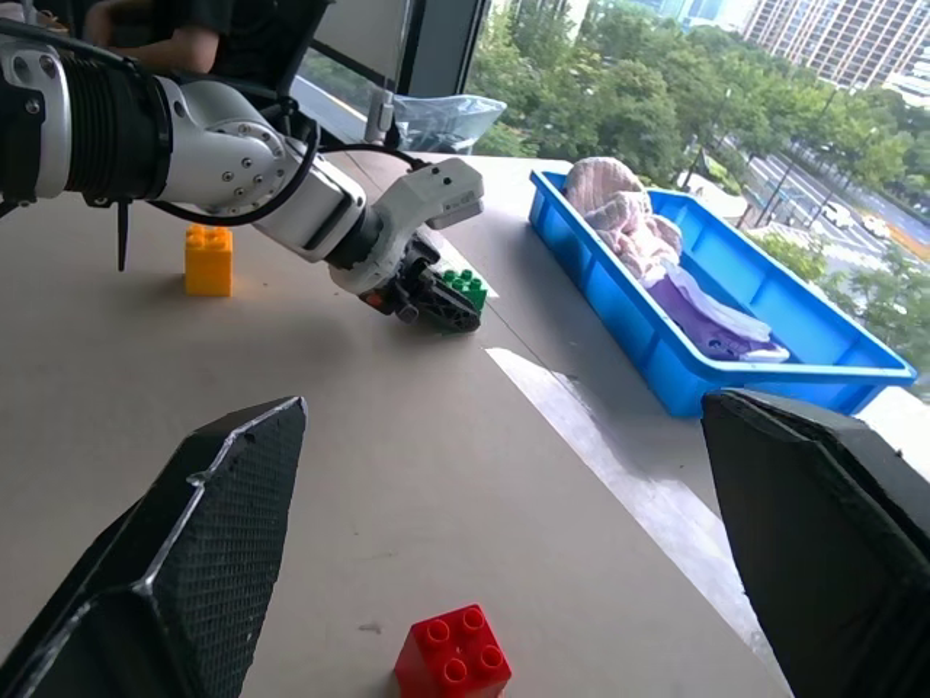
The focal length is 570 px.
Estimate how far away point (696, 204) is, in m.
0.662
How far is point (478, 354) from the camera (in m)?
0.428
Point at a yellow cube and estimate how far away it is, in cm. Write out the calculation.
Pixel: (208, 250)
Opposite edges: (185, 261), (231, 261)
Span in pixels = 231 - 185 = 46 px
Real span ≈ 3.0 cm
Distance = focal length × real span / span in pixels = 570 × 3.0 / 46 = 37.2 cm
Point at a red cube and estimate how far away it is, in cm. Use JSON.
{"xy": [451, 658], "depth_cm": 21.4}
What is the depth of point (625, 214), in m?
0.552
